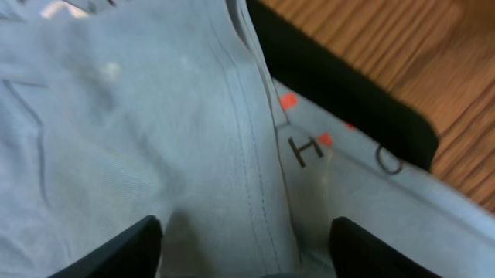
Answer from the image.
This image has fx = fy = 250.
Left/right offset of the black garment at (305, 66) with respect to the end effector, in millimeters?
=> 31 to the right
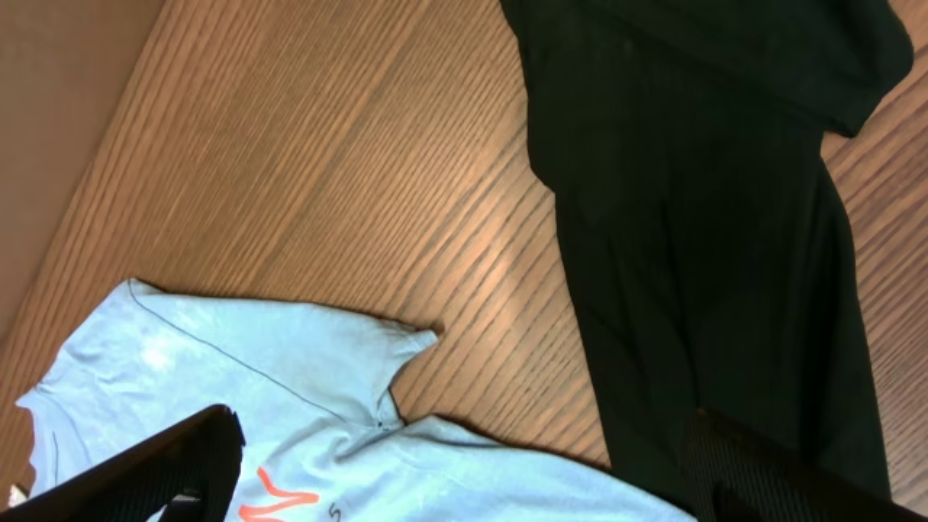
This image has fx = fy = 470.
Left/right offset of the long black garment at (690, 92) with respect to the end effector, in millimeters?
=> 121 to the right
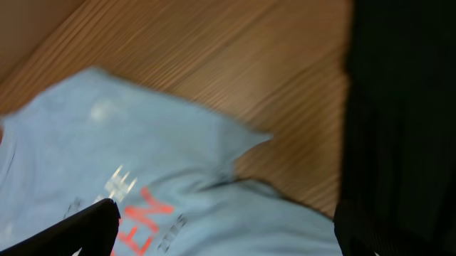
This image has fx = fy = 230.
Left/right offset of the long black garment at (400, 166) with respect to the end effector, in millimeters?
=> 198 to the right
